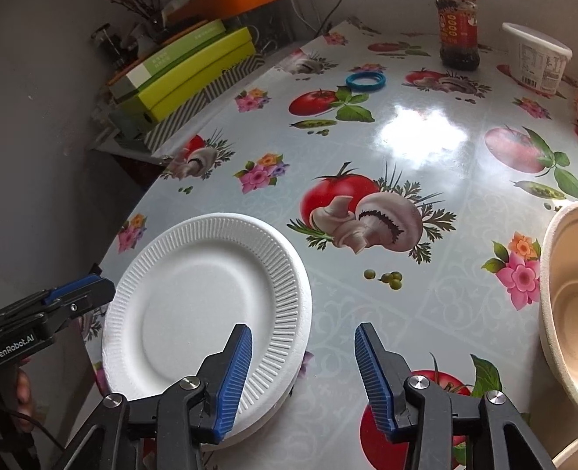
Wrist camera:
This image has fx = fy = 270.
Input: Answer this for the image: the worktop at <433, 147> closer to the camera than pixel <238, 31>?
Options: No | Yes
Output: Yes
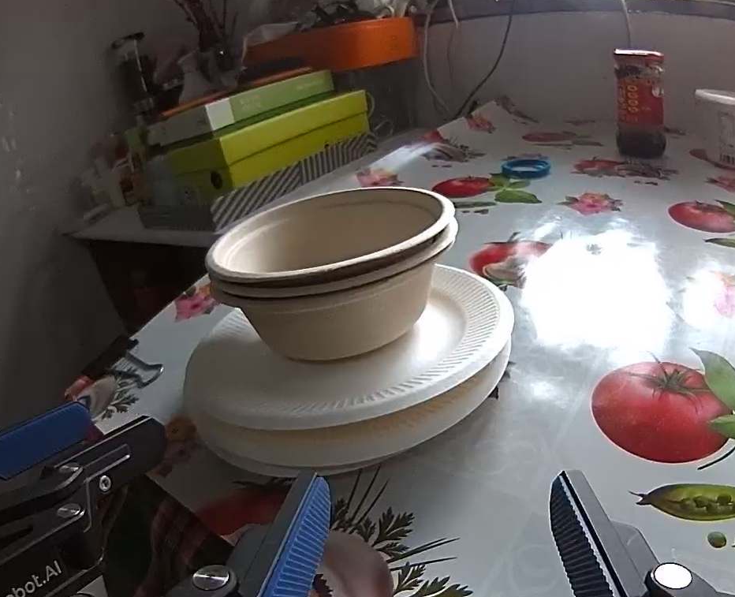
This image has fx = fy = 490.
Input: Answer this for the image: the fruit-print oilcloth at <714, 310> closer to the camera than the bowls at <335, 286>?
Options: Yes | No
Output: No
